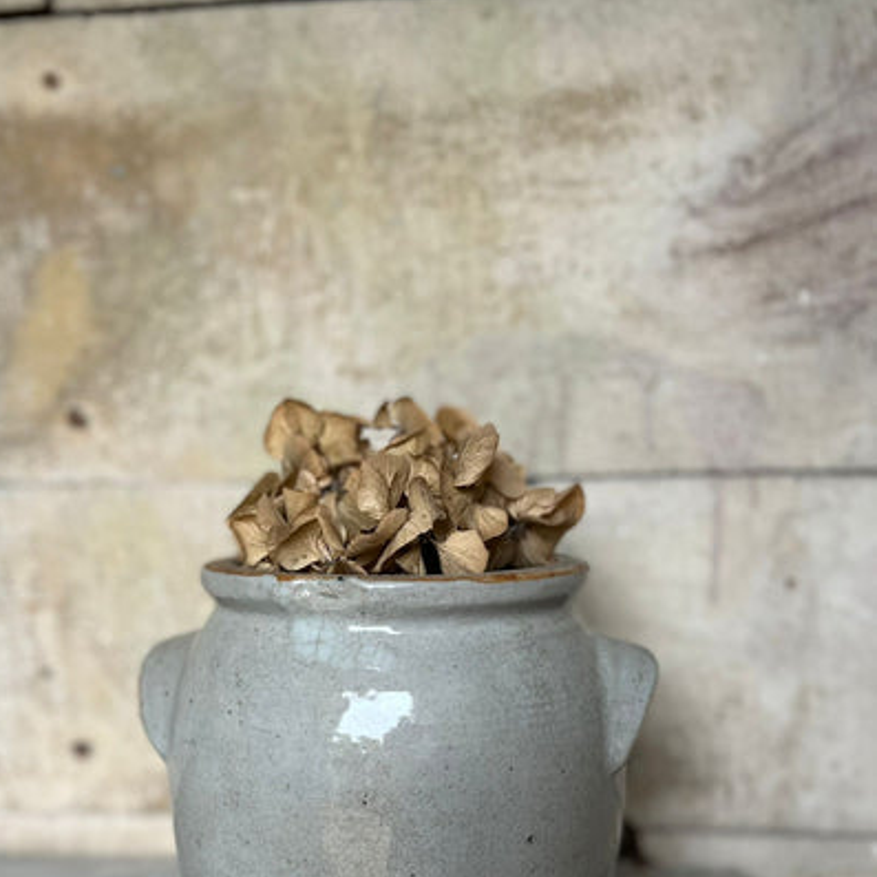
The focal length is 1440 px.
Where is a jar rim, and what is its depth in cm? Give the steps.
Location: (392, 586)
Endpoints: (202, 582), (582, 582)
Size in pixels = 582 - 202 = 380 px
True size ≈ 14.6 cm
Depth = focal length * true size / size in pixels = 1440 * 14.6 / 380 = 55.3 cm
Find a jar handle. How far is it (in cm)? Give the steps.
Location: (624, 694)
Endpoints: (619, 769), (626, 643)
Size in pixels = sqrt((626 - 619)^2 + (769 - 643)^2) = 126 px
True size ≈ 5.1 cm
Depth = focal length * true size / size in pixels = 1440 * 5.1 / 126 = 58.3 cm
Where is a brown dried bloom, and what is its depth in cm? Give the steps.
Location: (396, 495)
Endpoints: (250, 491), (582, 509)
Size in pixels = sqrt((582 - 250)^2 + (509 - 491)^2) = 332 px
True size ≈ 13.3 cm
Depth = focal length * true size / size in pixels = 1440 * 13.3 / 332 = 57.7 cm
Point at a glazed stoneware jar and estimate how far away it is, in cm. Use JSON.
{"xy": [398, 809], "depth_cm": 53.2}
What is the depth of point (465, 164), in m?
0.736
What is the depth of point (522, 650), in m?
0.555
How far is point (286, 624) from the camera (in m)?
0.555
